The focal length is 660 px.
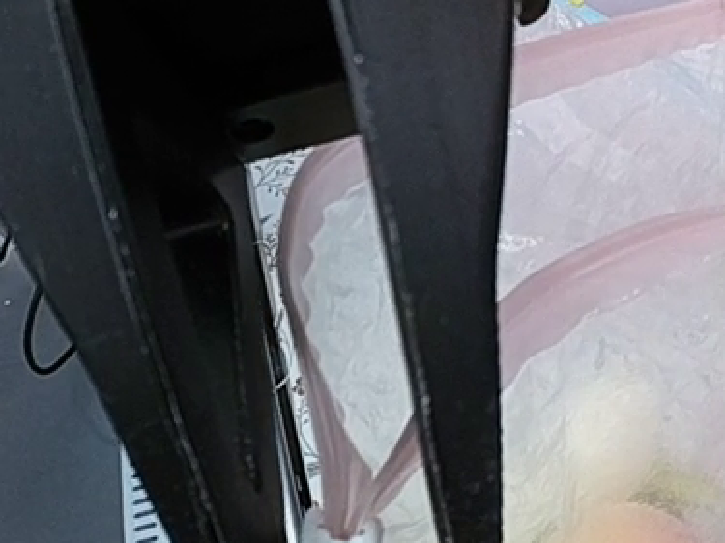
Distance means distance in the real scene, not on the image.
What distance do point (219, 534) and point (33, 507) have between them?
19.75 inches

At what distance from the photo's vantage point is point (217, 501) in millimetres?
59

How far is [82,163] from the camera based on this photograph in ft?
0.186

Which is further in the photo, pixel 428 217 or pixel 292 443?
pixel 292 443

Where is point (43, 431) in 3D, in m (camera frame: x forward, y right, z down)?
(0.509, -0.272, 0.139)

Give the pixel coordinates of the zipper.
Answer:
[354, 487]

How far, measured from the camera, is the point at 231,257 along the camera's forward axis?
97 millimetres

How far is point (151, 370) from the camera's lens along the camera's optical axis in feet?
0.184

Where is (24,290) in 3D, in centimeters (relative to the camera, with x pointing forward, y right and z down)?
(63.9, -36.0, 2.1)

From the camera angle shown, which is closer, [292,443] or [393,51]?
[393,51]

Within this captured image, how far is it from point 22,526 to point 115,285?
0.507 m

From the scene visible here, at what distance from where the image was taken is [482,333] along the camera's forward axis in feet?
0.189

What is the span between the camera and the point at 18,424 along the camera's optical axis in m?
0.521

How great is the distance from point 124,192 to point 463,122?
0.103 feet

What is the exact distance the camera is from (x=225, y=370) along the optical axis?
8.2cm

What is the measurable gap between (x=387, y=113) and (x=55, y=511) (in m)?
0.508

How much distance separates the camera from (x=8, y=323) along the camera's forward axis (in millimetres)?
611
